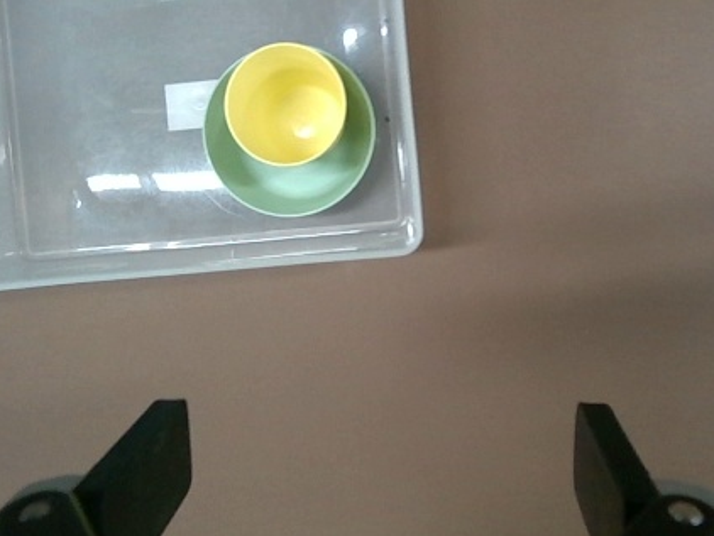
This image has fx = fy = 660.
Query: Please report the left/right offset of the yellow cup at column 288, row 103 from the gripper.
Result: About 80 mm to the left.
Query: Report the mint-green bowl at column 258, row 183's offset above or below the gripper's aim line in the gripper frame.
Result: 42 mm up.
Query: Is the mint-green bowl at column 258, row 183 left or right of the robot hand?
Result: Confirmed: left.
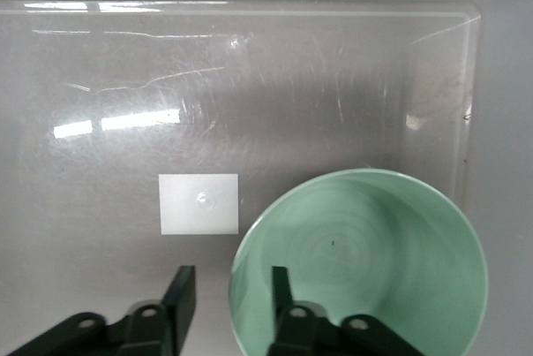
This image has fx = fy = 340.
Query: Please report the left/right offset of the bowl at column 365, row 273 from the gripper.
Result: About 79 mm to the right.
Query: Report the white square label at column 199, row 204's offset above or below the gripper's aim line in the gripper frame.
Result: 39 mm up.
Query: Is the white square label at column 199, row 204 left or right of the robot hand?
Result: Confirmed: left.
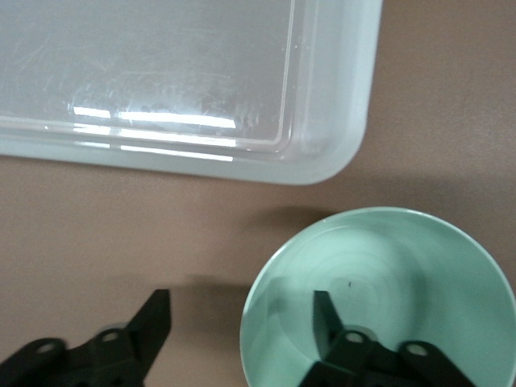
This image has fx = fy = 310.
Query: Please report the left/right offset of the bowl at column 419, row 266 from the gripper.
Result: About 97 mm to the right.
Query: Report the bowl at column 419, row 266's offset above or below the gripper's aim line in the gripper frame.
Result: 24 mm up.
